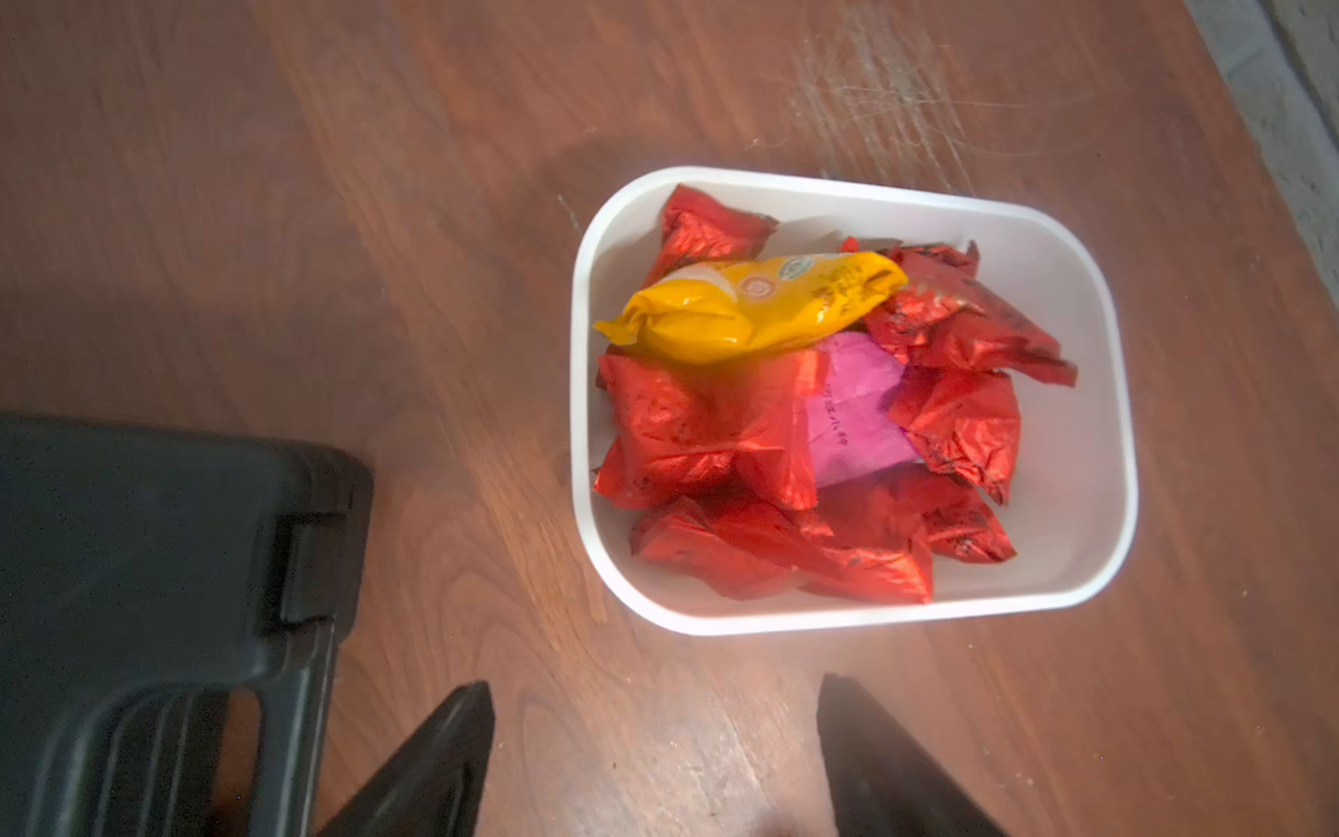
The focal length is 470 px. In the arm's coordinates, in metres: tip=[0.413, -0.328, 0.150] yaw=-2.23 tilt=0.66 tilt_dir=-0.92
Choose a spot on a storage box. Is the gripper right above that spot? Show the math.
Storage box: at (870, 619)
Spot straight below the gripper: (606, 593)
Error right in the image ≈ 0.093 m
Error up in the image ≈ -0.003 m
Image right, in the arm's axes = (cos(yaw), sin(yaw)) = (cos(-2.23), sin(-2.23)) = (-0.612, -0.790)
Image up, in the arm's axes = (-sin(yaw), cos(yaw)) = (0.790, -0.612)
Move = error right × image right + error up × image up = 0.093 × (-0.612, -0.790) + (-0.003) × (0.790, -0.612) = (-0.059, -0.072) m
Target = tip + move = (0.413, -0.328) + (-0.059, -0.072) = (0.354, -0.400) m
Distance to move = √((-0.059)² + (-0.072)²) = 0.093 m
Lined up (within 0.02 m)? 0.093 ≥ 0.02, so no
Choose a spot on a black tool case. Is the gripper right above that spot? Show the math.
Black tool case: at (145, 579)
Spot straight below the gripper: (606, 593)
Error right in the image ≈ -0.141 m
Error up in the image ≈ 0.019 m
Image right, in the arm's axes = (cos(yaw), sin(yaw)) = (cos(-2.23), sin(-2.23)) = (-0.612, -0.790)
Image up, in the arm's axes = (-sin(yaw), cos(yaw)) = (0.790, -0.612)
Move = error right × image right + error up × image up = -0.141 × (-0.612, -0.790) + 0.019 × (0.790, -0.612) = (0.101, 0.100) m
Target = tip + move = (0.413, -0.328) + (0.101, 0.100) = (0.514, -0.228) m
Distance to move = √(0.101² + 0.100²) = 0.142 m
Lined up (within 0.02 m)? 0.142 ≥ 0.02, so no
